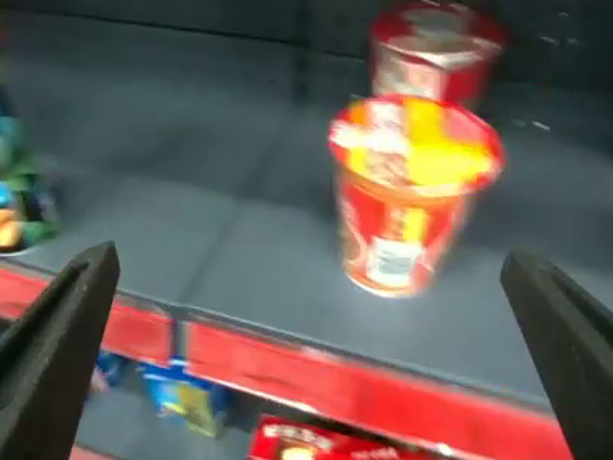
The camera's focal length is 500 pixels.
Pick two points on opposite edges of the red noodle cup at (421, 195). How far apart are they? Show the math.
Physical size ≈ 11.9 cm
Opposite edges: (410, 98), (431, 279)
Size in the image = √((431 - 410)² + (279 - 98)²) = 182 px
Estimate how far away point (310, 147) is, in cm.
46.5
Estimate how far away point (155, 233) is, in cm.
39.6
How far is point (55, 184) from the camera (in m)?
0.442
